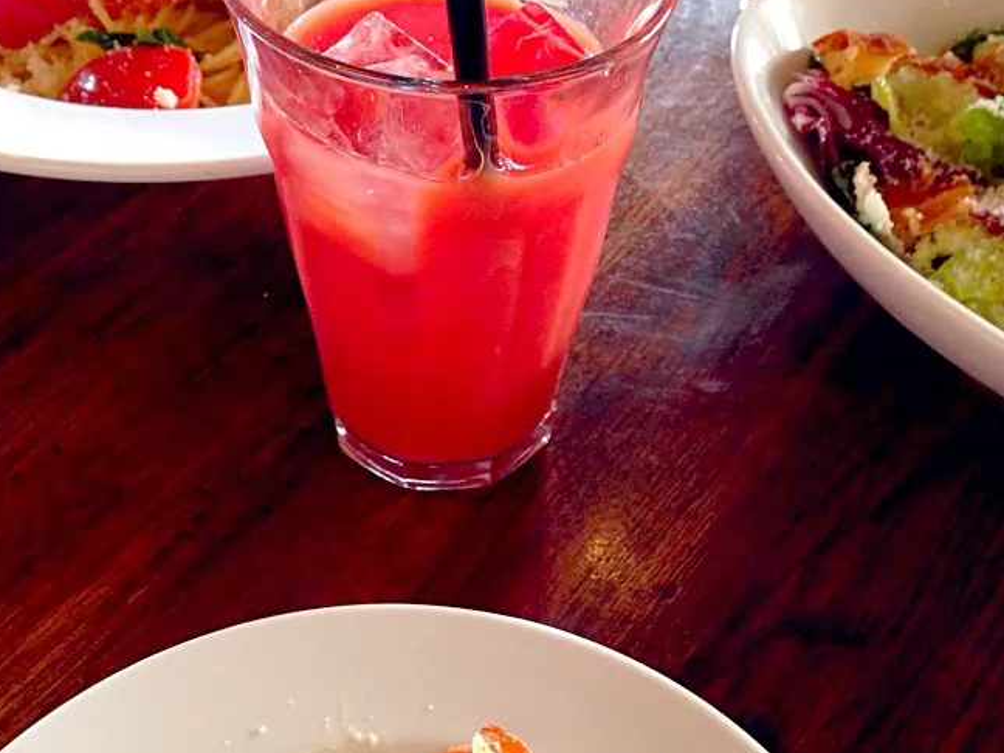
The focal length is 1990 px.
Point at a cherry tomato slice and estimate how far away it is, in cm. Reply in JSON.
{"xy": [138, 78], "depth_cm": 51.2}
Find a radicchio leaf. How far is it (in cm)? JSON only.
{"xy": [849, 129], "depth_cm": 45.1}
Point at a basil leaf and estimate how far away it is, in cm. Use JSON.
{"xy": [130, 37], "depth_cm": 55.1}
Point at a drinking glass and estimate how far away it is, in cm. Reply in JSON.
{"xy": [408, 160], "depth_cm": 35.6}
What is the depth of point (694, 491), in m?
0.42
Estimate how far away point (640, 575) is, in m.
0.40
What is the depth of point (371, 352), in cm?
39.3
